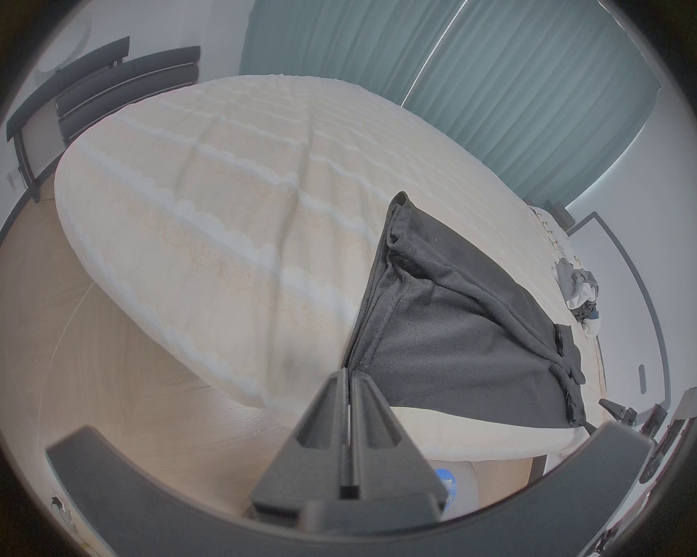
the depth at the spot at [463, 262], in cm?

It's roughly 17.7cm from the lens.

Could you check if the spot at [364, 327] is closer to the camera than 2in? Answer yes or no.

no

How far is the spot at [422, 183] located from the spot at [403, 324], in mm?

roughly 254mm

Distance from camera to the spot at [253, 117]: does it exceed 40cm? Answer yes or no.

no

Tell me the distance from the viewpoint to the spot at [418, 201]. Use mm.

I'd say 233mm.

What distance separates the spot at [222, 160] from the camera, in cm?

The spot at [222, 160] sits about 13.9cm away.

